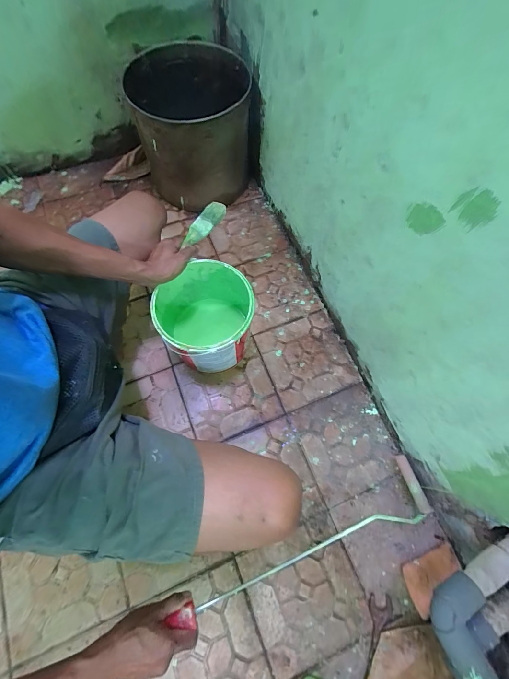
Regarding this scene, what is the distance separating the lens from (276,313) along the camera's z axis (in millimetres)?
740

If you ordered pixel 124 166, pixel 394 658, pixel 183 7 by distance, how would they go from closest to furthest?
pixel 394 658
pixel 183 7
pixel 124 166

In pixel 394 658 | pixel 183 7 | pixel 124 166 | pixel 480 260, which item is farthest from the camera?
pixel 124 166

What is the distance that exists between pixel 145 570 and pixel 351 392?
53.9cm

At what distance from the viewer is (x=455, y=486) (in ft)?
1.652

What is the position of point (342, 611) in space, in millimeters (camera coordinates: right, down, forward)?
(159, 491, 528)

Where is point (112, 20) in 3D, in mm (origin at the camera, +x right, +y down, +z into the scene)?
(-328, -738, 678)

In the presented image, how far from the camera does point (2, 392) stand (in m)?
0.254

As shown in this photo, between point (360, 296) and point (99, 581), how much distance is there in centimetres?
72.1

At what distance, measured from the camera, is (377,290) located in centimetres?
51.6

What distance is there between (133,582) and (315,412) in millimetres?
470

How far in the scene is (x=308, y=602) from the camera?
53.3cm

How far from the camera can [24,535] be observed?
32.7cm

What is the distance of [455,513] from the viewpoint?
52.5 cm

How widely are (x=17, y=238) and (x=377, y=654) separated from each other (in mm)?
859

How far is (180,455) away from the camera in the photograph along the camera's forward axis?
0.381m

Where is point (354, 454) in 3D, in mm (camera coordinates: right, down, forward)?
(214, 246, 624)

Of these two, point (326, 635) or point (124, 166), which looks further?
point (124, 166)

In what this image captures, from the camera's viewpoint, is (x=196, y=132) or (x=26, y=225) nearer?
(x=26, y=225)

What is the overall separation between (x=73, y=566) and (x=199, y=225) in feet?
2.237

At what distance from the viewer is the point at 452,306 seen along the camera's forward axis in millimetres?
378

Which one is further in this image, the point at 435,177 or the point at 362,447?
the point at 362,447

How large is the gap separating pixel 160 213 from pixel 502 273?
0.556 meters
